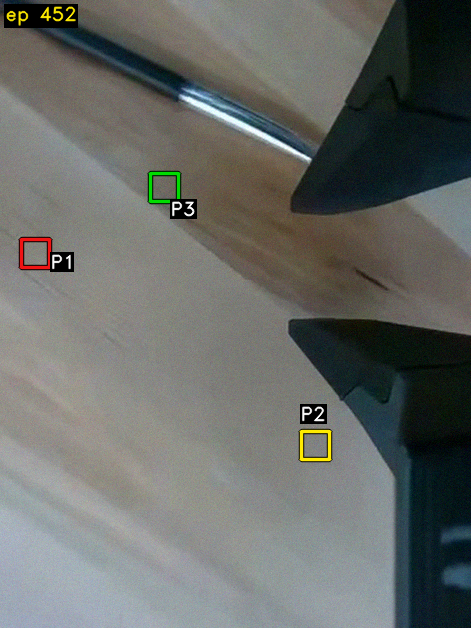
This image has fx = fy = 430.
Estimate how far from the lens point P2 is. About 11.6 centimeters from the camera.
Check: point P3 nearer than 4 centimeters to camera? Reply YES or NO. NO.
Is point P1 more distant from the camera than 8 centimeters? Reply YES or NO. YES.
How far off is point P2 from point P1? The distance is about 8.9 centimeters.
